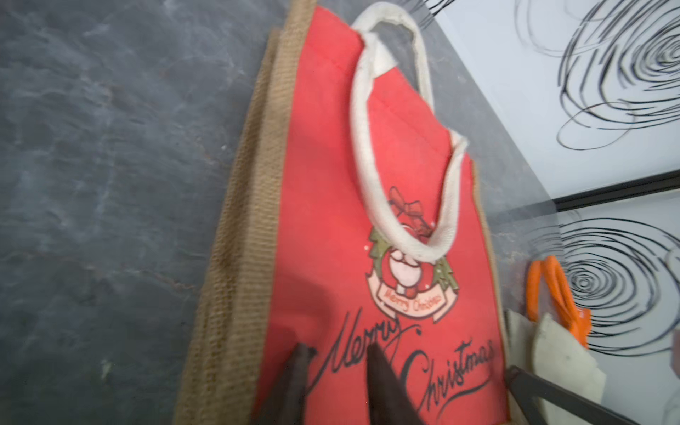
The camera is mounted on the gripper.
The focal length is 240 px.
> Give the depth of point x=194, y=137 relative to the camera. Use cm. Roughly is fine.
12cm
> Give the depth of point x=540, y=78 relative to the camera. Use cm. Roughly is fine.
47cm
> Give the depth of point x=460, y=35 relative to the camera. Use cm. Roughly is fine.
45cm
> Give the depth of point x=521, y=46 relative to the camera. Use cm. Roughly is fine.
44cm
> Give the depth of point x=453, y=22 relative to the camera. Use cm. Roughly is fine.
43cm
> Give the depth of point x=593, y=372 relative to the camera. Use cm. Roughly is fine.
33cm
